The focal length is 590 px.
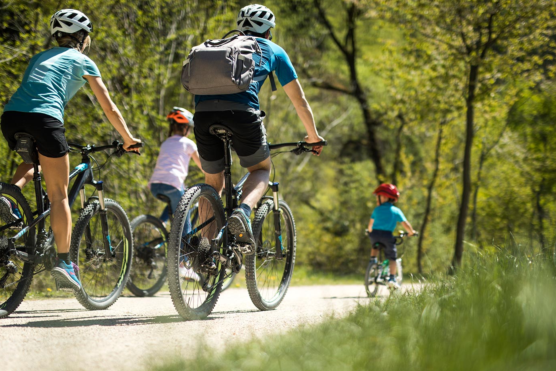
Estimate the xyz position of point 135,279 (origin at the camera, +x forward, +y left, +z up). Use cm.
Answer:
(751, 181, -119)

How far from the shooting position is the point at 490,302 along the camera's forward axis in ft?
11.3

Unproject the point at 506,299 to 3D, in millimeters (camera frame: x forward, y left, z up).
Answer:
(3401, -1316, -658)

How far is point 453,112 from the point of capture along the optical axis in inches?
770

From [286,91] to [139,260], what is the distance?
335 centimetres

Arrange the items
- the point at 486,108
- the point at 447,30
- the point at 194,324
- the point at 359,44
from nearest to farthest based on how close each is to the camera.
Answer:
the point at 194,324 < the point at 447,30 < the point at 486,108 < the point at 359,44

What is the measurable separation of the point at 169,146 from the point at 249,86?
3298 mm

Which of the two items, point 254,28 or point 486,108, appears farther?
point 486,108

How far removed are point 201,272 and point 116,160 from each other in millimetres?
5478

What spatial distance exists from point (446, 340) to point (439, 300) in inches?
39.7

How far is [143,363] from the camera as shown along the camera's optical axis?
281 centimetres

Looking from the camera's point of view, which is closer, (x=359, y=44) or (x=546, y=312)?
(x=546, y=312)

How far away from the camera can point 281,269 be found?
18.8 feet

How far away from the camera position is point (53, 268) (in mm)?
4477

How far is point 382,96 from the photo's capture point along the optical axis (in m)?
25.1

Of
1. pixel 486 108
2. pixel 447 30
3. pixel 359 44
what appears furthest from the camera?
pixel 359 44

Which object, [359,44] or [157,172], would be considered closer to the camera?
[157,172]

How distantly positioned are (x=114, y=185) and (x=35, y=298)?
3232 millimetres

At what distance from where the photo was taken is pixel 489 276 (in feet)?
13.1

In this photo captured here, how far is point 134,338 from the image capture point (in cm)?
347

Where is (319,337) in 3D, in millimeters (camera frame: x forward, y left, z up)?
(3060, -216, -789)

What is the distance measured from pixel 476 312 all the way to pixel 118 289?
137 inches

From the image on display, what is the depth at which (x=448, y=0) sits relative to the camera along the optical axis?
48.0 feet
